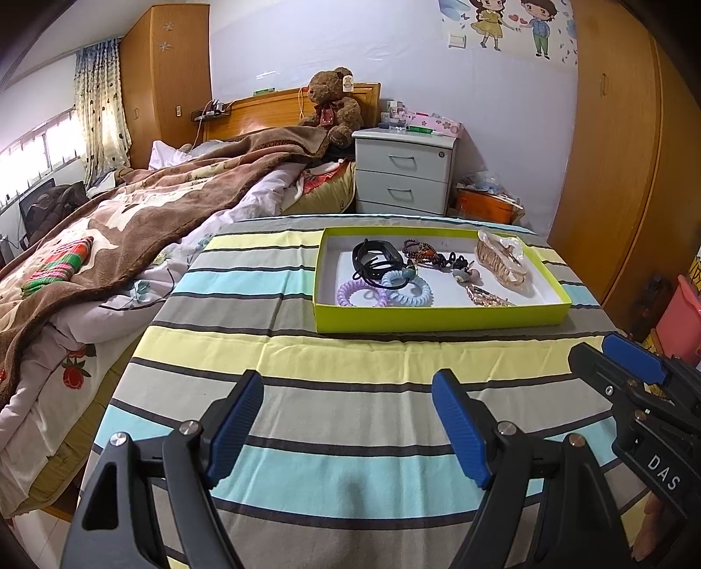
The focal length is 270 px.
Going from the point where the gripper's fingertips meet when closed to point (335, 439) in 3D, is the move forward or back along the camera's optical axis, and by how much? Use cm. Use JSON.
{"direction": "forward", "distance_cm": 3.6}

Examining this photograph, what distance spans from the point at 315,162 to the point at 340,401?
3.452 ft

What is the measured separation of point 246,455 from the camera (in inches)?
6.04

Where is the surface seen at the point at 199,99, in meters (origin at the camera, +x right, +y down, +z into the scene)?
(-1.178, -1.622, 1.457)

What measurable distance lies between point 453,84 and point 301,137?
33.39 inches

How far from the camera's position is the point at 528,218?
47.21 inches

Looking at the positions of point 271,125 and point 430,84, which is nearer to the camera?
point 430,84

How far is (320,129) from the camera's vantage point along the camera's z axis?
42.12 inches

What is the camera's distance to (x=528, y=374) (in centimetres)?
19.6

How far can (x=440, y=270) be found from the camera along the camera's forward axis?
30.8 cm

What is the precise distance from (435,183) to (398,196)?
16.5 centimetres

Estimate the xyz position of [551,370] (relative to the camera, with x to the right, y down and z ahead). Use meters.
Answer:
(0.194, 0.066, 0.195)

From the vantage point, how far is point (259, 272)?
31.5 cm

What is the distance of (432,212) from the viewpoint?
1015 mm

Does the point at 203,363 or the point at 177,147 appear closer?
the point at 203,363

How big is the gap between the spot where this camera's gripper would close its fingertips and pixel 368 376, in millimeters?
81

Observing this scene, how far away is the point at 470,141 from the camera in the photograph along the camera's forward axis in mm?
1113

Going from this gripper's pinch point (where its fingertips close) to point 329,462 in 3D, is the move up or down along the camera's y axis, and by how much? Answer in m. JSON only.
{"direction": "down", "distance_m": 0.070}

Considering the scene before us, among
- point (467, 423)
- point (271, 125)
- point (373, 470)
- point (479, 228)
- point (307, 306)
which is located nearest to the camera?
point (467, 423)

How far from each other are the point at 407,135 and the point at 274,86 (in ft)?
3.840

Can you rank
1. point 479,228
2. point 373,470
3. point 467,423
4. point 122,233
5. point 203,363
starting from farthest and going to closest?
point 122,233
point 479,228
point 203,363
point 373,470
point 467,423

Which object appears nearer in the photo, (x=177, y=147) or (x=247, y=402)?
(x=247, y=402)

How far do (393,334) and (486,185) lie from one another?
4.133ft

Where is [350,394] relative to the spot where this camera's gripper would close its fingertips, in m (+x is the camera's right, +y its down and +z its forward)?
(0.003, 0.035, 0.064)

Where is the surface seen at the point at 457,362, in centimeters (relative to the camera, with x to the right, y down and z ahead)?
(9.5, 5.2, 21.3)

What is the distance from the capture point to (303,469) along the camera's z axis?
0.149 meters

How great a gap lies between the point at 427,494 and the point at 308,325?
0.174 metres
